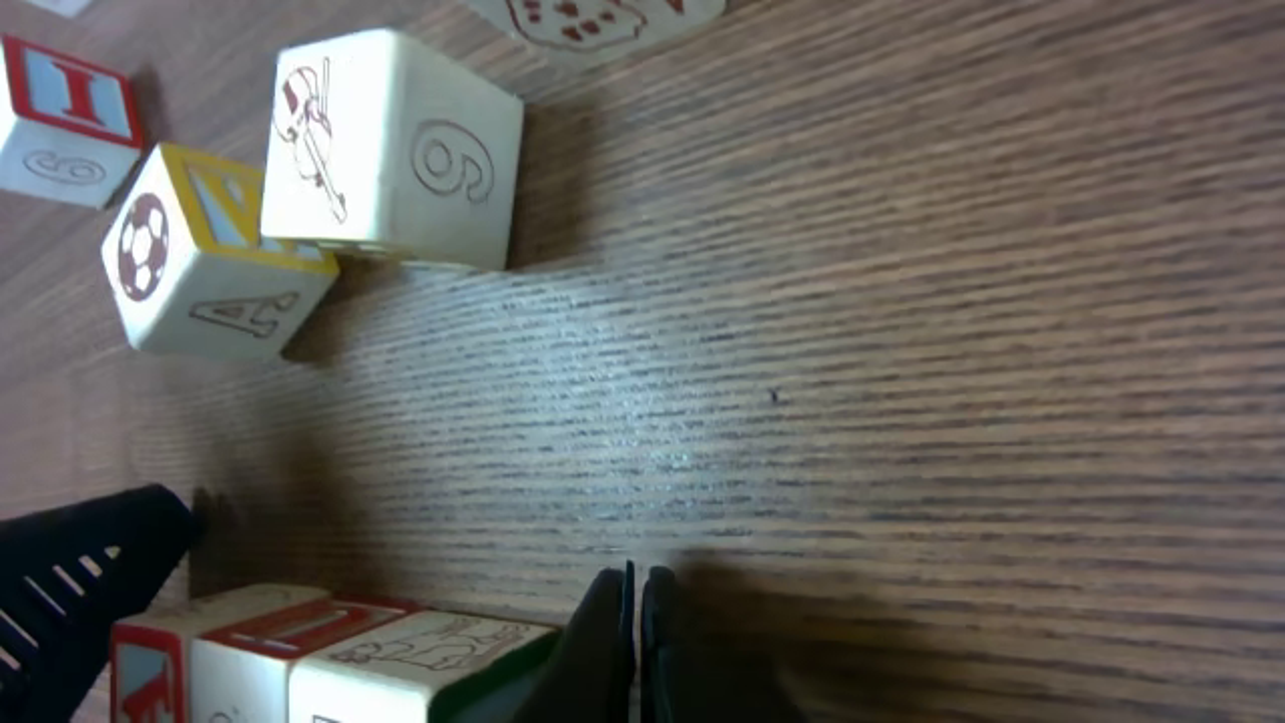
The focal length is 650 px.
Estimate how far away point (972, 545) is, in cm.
7.7
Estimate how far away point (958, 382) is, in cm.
7.8
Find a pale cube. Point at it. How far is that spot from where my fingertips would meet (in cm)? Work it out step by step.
Where the fingertips would meet: at (634, 599), depth ~ 9.5 cm
Pale cube: at (69, 113), depth ~ 17.8 cm
Ahead = object depth - fingertip depth = 17.8 - 9.5 = 8.3 cm
Right of the fingertips ~ -15.6 cm
Down from the fingertips ~ -10.3 cm
Total distance = sqrt(ahead**2 + right**2 + down**2) = sqrt(8.3**2 + (-15.6)**2 + (-10.3)**2) = 20.5 cm
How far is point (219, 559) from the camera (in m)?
0.16
